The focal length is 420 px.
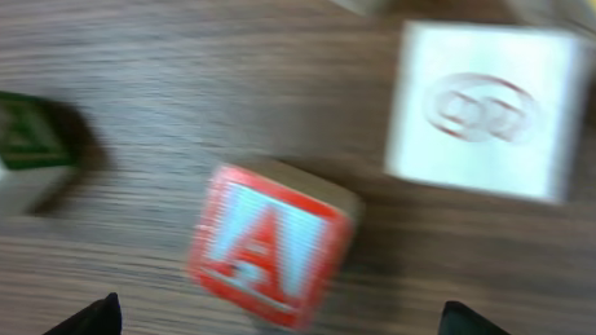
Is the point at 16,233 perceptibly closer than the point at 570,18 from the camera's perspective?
No

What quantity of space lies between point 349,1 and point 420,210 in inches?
2.23

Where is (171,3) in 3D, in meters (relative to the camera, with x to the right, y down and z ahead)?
(-0.039, -0.050, 0.125)

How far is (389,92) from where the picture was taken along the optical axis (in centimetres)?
11.3

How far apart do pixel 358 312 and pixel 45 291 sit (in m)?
0.108

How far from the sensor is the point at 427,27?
0.081 m

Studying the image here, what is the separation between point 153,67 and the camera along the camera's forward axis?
0.419ft

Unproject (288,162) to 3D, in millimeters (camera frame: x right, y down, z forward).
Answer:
(-3, -1, 120)

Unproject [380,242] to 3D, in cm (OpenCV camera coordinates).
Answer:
(2.3, 2.1, 11.6)

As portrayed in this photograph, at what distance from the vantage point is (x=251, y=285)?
9.3 centimetres

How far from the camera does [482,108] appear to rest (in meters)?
0.080

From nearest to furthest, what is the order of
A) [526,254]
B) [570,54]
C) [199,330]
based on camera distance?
[570,54], [526,254], [199,330]

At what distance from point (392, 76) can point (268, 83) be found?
0.034 m

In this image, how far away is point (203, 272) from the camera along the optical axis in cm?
9.6

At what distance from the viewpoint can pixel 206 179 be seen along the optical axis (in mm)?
126

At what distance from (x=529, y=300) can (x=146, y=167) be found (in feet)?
0.374

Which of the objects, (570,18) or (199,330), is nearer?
(570,18)

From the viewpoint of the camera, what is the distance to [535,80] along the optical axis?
78 mm

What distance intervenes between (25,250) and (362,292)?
11.7 cm

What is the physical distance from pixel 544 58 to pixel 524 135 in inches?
0.55

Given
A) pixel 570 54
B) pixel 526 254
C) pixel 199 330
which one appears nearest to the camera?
pixel 570 54

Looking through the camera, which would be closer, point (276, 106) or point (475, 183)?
point (475, 183)

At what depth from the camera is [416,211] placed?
113 millimetres
